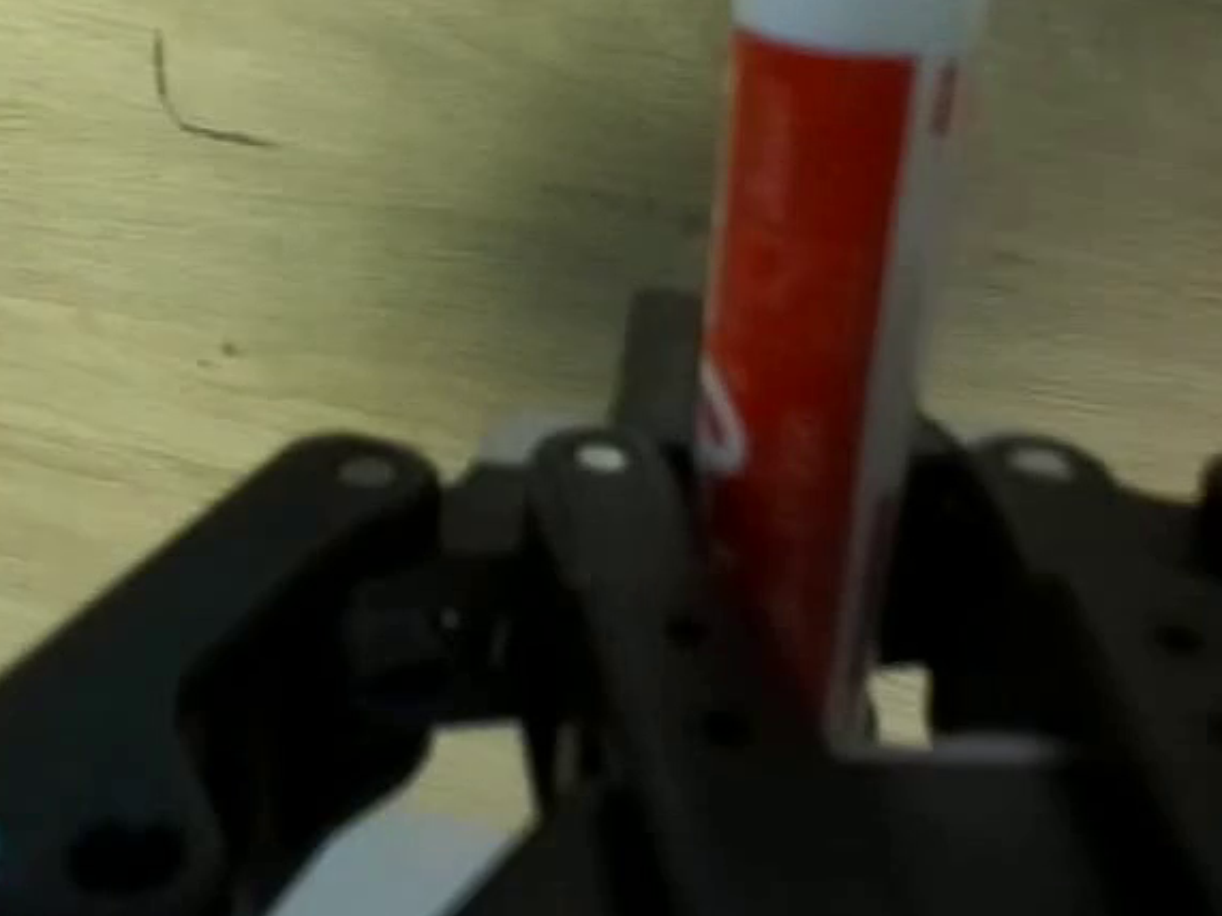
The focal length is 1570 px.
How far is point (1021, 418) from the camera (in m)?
0.380
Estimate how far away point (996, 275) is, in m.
0.359
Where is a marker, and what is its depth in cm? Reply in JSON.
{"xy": [835, 208], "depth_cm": 11.9}
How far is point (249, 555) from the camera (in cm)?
11.5
